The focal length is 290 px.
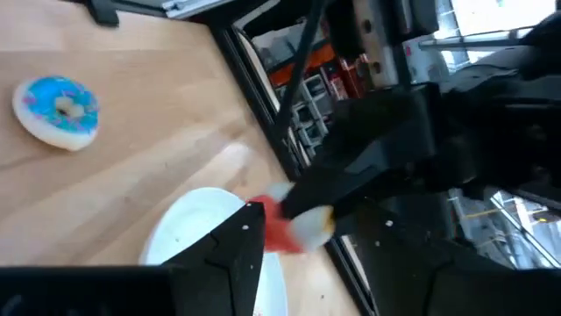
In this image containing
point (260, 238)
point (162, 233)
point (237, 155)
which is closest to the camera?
point (260, 238)

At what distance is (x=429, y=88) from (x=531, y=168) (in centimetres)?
5.5

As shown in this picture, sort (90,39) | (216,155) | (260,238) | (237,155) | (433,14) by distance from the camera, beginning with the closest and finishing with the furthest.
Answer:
(260,238) < (433,14) < (90,39) < (216,155) < (237,155)

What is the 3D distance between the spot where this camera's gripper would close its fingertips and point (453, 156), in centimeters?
7.9

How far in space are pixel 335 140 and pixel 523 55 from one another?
0.120 meters

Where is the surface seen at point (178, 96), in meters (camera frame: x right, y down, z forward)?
(-0.120, -0.072, 0.329)

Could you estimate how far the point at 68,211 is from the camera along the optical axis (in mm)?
178

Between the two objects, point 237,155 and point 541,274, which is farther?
point 237,155

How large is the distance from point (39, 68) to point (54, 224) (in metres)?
0.111

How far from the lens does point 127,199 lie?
219 millimetres

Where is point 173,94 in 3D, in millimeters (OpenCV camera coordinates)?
(-123, -74, 323)

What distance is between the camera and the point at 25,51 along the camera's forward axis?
19.2cm

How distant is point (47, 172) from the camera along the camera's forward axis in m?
0.176

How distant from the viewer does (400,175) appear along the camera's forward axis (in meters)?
0.148

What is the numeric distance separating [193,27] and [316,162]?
0.384m

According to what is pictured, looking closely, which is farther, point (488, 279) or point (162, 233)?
point (162, 233)

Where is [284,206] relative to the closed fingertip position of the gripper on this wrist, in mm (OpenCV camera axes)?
(-9, 2, 13)

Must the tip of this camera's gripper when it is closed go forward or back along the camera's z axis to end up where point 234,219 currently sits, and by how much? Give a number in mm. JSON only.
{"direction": "back", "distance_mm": 25}

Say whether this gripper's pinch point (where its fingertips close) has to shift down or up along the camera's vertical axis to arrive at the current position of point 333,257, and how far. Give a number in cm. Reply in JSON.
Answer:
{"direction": "down", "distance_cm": 18.8}

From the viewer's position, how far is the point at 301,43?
458mm

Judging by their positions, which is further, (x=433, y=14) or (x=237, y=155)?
(x=237, y=155)

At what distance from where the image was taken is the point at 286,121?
51.7 cm

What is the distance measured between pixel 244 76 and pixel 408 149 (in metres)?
0.420

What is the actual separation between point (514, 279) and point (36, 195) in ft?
0.716

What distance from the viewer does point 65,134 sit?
18.1 centimetres

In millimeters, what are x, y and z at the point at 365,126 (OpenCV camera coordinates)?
(42, -16, 141)

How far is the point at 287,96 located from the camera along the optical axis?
49.8cm
